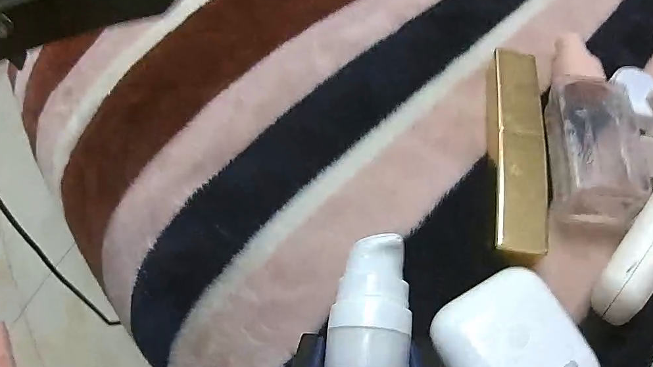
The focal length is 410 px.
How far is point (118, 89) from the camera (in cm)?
18.1
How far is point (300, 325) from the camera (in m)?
0.130
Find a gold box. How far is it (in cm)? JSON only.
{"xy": [519, 155], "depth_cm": 12.8}
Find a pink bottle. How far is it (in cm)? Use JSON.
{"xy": [571, 53], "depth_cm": 13.9}
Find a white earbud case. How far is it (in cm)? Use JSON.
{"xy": [515, 352], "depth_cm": 10.3}
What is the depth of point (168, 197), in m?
0.152
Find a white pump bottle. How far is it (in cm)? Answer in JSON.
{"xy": [368, 349], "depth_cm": 10.7}
